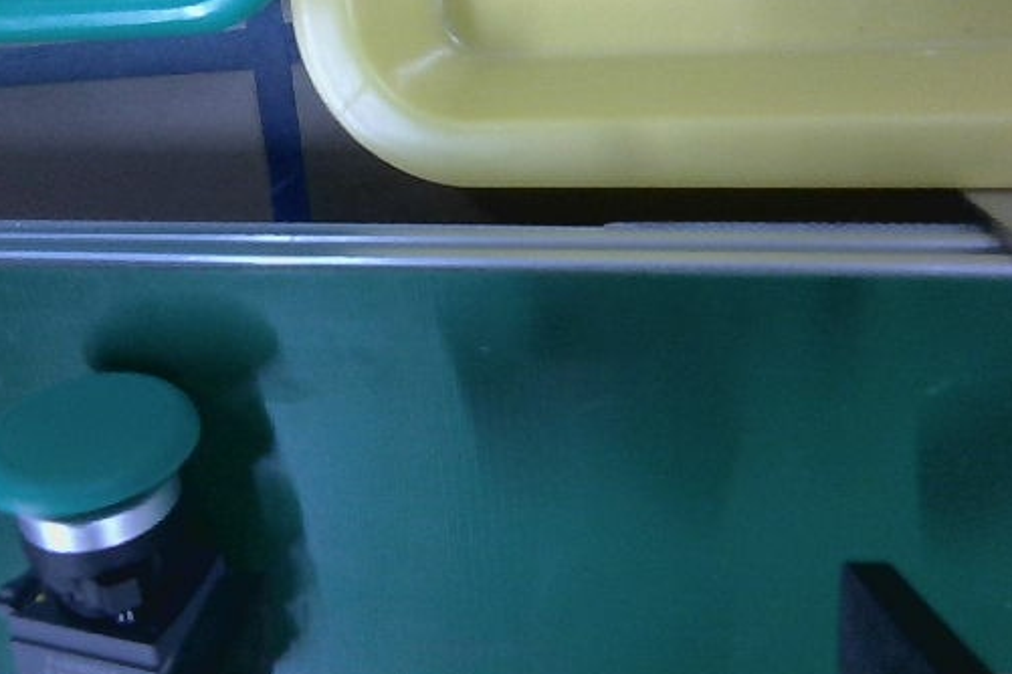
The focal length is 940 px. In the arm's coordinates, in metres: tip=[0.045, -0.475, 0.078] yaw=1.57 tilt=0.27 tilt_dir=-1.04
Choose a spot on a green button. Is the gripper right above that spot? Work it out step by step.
Green button: at (85, 444)
Spot straight below the gripper: (558, 552)
Gap right in the picture: about -0.087 m
Gap up in the picture: about 0.020 m
Picture right, in the arm's axes = (cos(yaw), sin(yaw)) = (cos(1.57), sin(1.57)) = (0.001, 1.000)
Picture up, in the arm's axes = (-sin(yaw), cos(yaw)) = (-1.000, 0.001)
Move = gap right * picture right + gap up * picture up = -0.087 * (0.001, 1.000) + 0.020 * (-1.000, 0.001) = (-0.020, -0.087) m
Target = tip + move = (0.045, -0.475) + (-0.020, -0.087) = (0.025, -0.562) m
Length of the move = sqrt((-0.020)^2 + (-0.087)^2) = 0.089 m
Lined up (within 0.02 m)? 0.089 >= 0.02, so no
